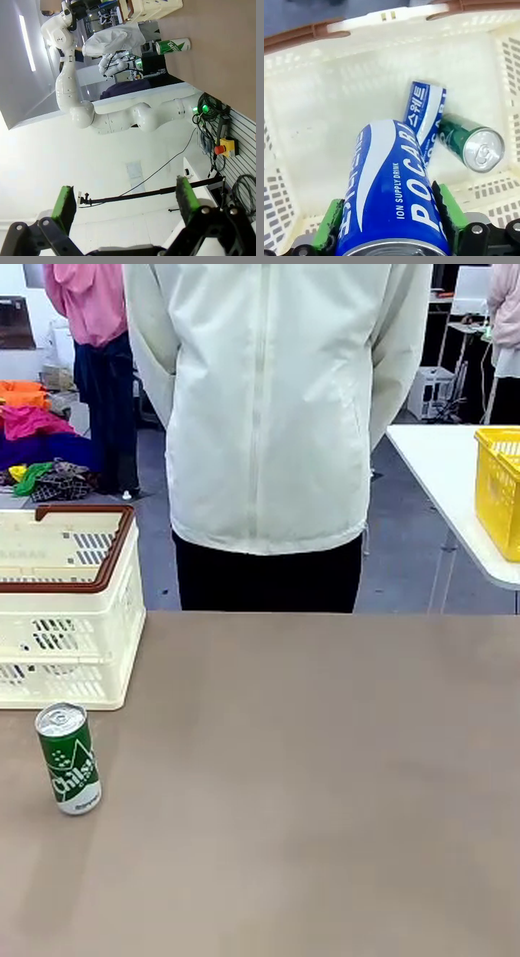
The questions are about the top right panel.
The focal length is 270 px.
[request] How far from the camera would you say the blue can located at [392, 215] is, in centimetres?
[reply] ~10.6 cm.
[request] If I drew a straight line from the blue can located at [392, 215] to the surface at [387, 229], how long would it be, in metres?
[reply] ~0.008 m.
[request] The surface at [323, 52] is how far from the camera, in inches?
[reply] ~11.3 in.
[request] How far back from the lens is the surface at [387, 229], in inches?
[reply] ~3.9 in.
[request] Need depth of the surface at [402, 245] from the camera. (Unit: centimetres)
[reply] ~9.4 cm.
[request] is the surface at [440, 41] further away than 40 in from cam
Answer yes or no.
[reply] No.
